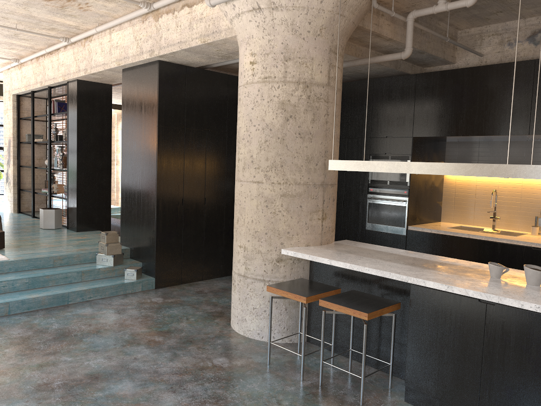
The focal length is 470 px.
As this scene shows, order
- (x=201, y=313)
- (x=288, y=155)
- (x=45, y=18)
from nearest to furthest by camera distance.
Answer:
(x=288, y=155), (x=201, y=313), (x=45, y=18)

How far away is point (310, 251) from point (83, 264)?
3513 millimetres

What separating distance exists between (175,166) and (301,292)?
3.20 metres

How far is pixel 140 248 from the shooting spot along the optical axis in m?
6.53

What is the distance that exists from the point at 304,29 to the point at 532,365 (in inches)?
127

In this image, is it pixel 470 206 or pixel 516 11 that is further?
pixel 470 206

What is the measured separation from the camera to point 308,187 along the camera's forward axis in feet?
14.7

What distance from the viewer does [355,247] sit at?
4589 millimetres

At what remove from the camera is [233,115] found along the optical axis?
6979mm

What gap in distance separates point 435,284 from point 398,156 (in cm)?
353

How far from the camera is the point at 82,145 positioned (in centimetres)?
795

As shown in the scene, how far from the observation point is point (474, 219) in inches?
268

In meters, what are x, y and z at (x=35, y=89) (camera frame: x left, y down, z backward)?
(4.63, -2.23, -9.21)

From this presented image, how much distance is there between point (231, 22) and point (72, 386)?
11.7 ft

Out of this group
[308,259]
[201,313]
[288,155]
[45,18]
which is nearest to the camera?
[308,259]

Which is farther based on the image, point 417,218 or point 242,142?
point 417,218

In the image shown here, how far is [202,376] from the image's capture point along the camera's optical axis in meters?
3.79

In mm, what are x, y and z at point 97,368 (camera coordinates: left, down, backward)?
(1430, 1365, -3873)

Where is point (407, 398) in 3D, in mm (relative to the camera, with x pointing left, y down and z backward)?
(-1021, 1457, -3488)

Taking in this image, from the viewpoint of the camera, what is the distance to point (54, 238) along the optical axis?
7342 millimetres

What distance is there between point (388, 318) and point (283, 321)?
41.9 inches

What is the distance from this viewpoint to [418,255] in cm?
432

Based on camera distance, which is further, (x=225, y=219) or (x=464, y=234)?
(x=225, y=219)
